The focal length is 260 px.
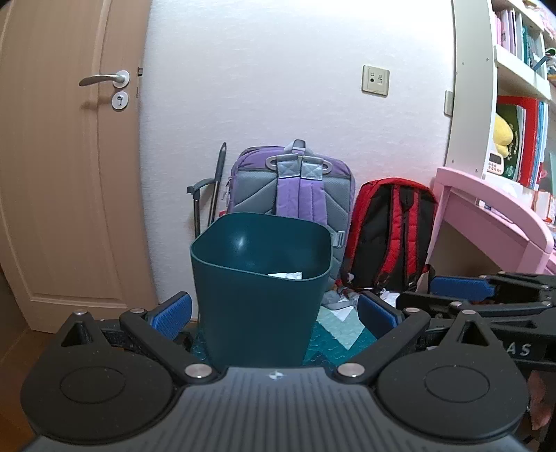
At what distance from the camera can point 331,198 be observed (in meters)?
0.603

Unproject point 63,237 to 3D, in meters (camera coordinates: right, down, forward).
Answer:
(-0.733, 0.027, 0.679)

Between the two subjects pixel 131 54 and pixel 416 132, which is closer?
pixel 131 54

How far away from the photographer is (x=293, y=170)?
22.55 inches

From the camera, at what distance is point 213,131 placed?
2.345 ft

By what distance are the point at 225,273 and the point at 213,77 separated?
595 millimetres

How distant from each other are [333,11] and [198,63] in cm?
43.5

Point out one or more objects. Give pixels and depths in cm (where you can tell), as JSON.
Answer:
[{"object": "dark teal waste bin", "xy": [259, 296], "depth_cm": 35.0}, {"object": "bookshelf", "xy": [514, 87]}, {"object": "wooden door", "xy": [66, 167], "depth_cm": 59.4}, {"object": "pink desk", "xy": [493, 216], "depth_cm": 47.1}]

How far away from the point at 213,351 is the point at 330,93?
716 mm

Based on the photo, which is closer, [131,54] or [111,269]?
[131,54]

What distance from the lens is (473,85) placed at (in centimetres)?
49.8

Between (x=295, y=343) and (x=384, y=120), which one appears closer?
(x=295, y=343)

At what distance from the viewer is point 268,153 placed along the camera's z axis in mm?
572

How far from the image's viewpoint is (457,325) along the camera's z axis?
2.92 inches

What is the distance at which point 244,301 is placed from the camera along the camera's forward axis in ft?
1.183

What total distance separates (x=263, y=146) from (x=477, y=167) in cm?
62.4

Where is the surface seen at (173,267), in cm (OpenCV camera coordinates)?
(-37.4, 13.8, 90.4)

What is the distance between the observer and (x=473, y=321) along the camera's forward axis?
73 millimetres
